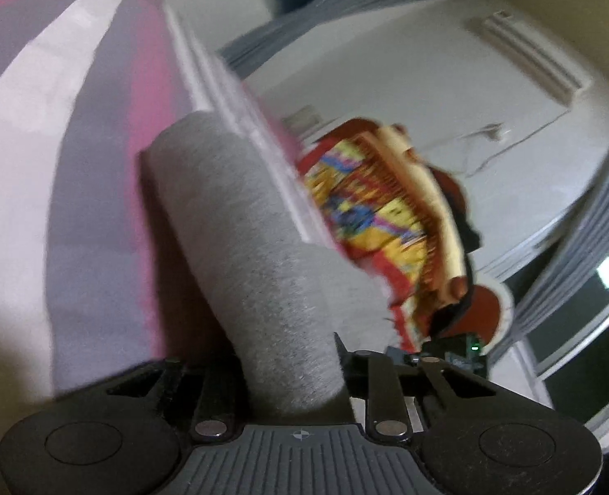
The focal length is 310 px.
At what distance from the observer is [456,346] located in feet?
1.258

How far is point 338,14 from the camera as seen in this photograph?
1653 millimetres

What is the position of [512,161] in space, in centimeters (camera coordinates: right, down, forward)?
(109.9, -47.5, 132.0)

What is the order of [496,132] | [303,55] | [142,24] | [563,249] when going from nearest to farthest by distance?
[142,24] < [563,249] < [496,132] < [303,55]

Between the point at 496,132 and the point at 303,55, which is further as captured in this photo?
the point at 303,55

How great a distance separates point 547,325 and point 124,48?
1.774 m

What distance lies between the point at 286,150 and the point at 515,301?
122.7 cm

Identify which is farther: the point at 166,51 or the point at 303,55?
the point at 303,55

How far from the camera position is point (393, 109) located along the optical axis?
166.4 cm

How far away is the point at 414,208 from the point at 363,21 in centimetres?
182.1

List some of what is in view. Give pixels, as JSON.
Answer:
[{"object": "grey knit pants", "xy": [252, 248]}]

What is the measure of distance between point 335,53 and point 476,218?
1574 mm

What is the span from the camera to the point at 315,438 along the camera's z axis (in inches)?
2.35

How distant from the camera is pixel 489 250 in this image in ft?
4.211

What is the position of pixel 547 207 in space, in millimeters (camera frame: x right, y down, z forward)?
(1228, -227, 1195)

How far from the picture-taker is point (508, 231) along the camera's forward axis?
1.265 metres

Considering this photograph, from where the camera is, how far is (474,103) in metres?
1.472

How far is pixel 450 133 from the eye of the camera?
1.492m
